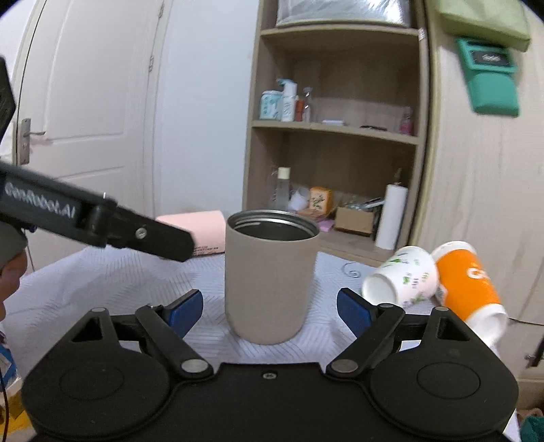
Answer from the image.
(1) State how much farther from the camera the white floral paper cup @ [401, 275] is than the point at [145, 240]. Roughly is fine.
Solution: 13 cm
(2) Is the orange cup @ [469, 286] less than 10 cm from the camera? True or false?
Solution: false
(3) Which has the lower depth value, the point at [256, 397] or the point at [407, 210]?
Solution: the point at [256, 397]
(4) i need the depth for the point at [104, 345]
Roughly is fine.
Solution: 6 cm
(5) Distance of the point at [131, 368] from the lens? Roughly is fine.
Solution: 5 cm
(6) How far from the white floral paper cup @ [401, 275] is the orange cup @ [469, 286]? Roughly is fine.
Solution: 9 cm
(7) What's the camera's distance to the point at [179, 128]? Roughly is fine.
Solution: 126 cm
